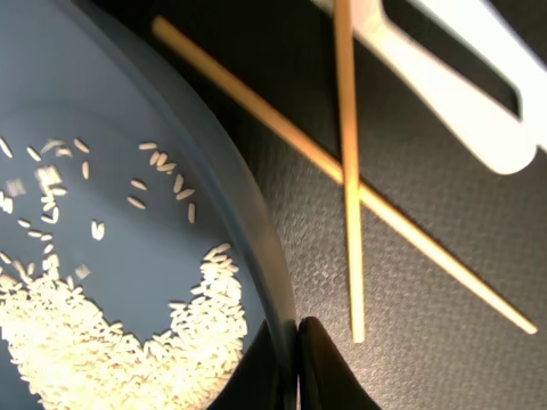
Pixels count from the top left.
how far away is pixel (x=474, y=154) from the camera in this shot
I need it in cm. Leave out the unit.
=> 16.9
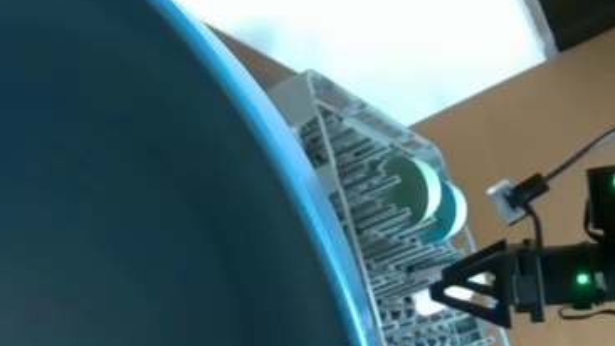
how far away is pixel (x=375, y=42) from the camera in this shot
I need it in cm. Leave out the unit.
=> 89.1
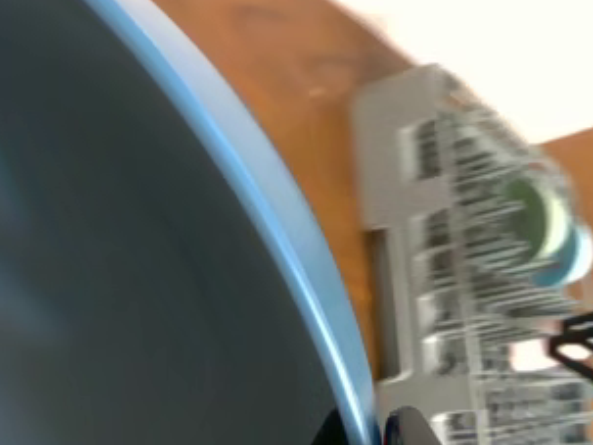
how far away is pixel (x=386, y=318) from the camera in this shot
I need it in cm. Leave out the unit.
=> 61.6
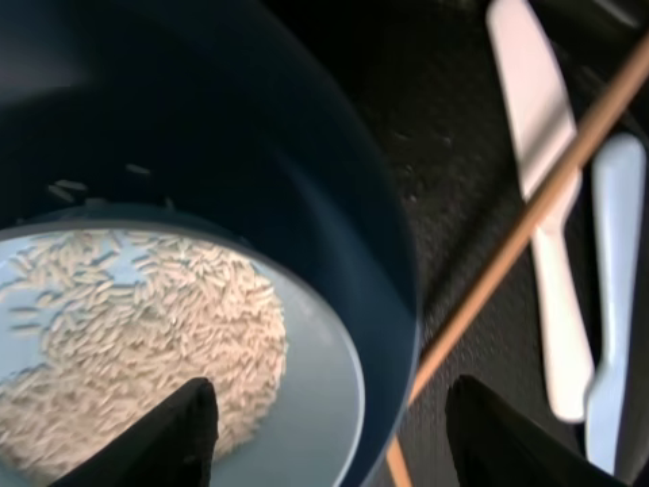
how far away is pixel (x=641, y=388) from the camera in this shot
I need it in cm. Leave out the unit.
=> 20.1
